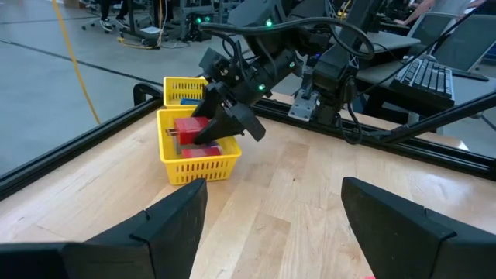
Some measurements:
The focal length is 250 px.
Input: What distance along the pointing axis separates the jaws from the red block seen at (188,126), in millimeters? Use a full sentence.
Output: In the pointing direction, the distance still to close between the jaws and the red block seen at (188,126) is 282 millimeters.
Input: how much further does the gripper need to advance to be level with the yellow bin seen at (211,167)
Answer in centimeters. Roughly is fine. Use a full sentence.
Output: The forward offset of the yellow bin seen at (211,167) from the gripper's fingertips along the gripper's pointing direction is 23 centimeters.
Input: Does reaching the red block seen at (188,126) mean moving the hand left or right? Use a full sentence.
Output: The lateral correction needed for the red block seen at (188,126) is to the left.
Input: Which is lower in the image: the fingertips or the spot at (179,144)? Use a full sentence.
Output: The fingertips are lower in the image.
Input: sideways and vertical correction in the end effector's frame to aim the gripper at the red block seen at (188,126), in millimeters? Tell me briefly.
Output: Shift 107 millimeters to the left and 57 millimeters down.
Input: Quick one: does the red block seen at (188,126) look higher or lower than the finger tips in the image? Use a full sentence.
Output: The red block seen at (188,126) is higher in the image.
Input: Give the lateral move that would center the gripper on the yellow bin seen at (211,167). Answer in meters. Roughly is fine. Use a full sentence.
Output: To line the gripper up with the yellow bin seen at (211,167), it needs to move 0.07 meters to the left.
